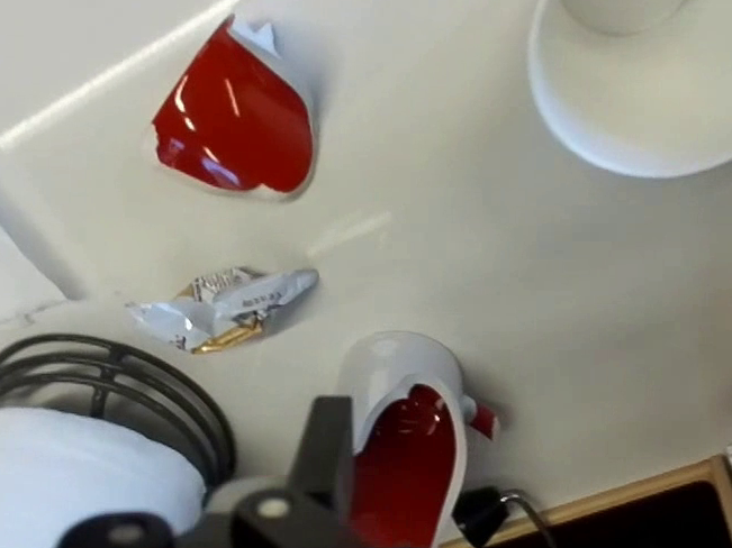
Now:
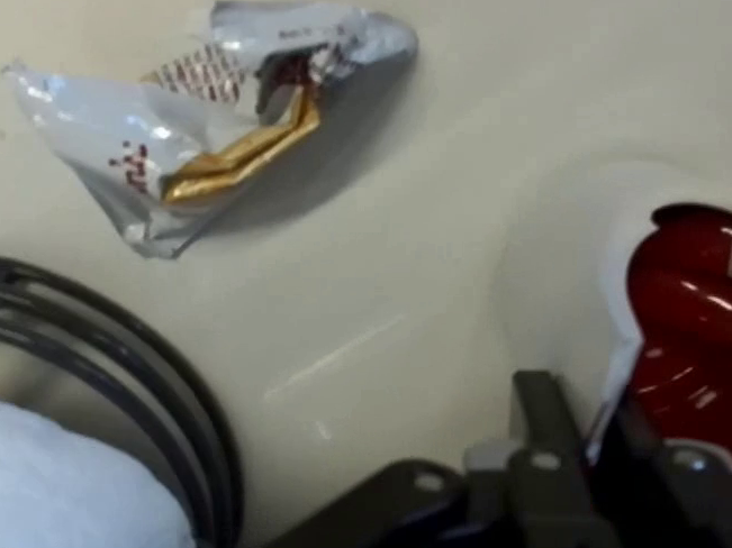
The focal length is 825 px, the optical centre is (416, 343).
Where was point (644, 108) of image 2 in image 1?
[433, 311]
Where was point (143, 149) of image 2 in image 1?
[184, 338]
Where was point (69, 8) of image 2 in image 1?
[153, 249]
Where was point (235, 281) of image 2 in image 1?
[231, 362]
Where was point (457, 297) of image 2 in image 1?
[342, 379]
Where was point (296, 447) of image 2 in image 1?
[262, 435]
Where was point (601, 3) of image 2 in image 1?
[408, 268]
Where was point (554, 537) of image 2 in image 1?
on the gripper
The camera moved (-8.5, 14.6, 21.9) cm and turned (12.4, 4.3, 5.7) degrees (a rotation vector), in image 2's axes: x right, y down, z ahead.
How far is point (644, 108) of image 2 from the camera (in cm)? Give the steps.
In image 1: (433, 311)
Lens distortion: small
Without the rotation = (433, 311) rotated by (-12.4, -4.3, -5.7) degrees = (376, 493)
Parallax in y = 493 − 108 = 385 px
Pixels from centre = 493 − 343 = 150 px
Depth = (focal length × move down − pixels from centre × move ahead) ÷ parallax = (825 × 14.6 − 150 × 21.9) ÷ 385 = (12045 − 3285) ÷ 385 = 8760 ÷ 385 = 22.8 cm
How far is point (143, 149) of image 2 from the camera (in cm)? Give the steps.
In image 1: (184, 338)
Lens distortion: small
Without the rotation = (184, 338) rotated by (-12.4, -4.3, -5.7) degrees = (118, 549)
Parallax in y = 549 − 149 = 400 px
Pixels from centre = 549 − 343 = 206 px
Depth = (focal length × move down − pixels from centre × move ahead) ÷ parallax = (825 × 14.6 − 206 × 21.9) ÷ 400 = (12045 − 4511.4) ÷ 400 = 7533.6 ÷ 400 = 18.8 cm
